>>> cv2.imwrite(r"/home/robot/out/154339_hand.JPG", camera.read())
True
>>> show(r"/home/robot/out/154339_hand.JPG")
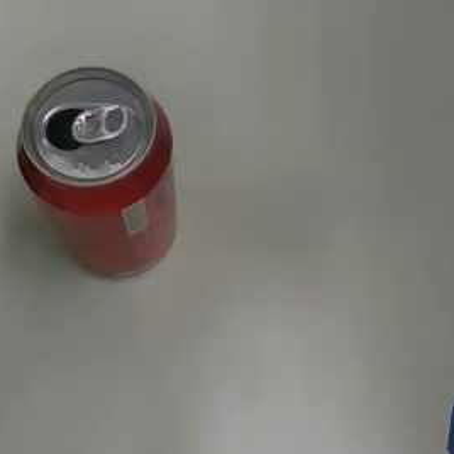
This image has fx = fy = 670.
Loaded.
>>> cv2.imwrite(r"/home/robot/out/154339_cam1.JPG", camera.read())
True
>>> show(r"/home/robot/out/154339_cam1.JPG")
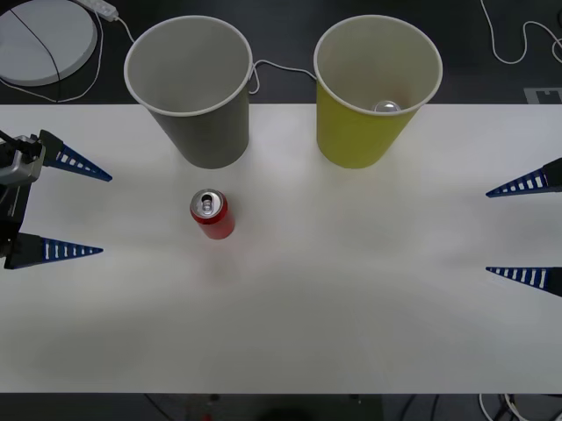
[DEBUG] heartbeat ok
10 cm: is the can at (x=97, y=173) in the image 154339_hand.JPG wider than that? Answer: No
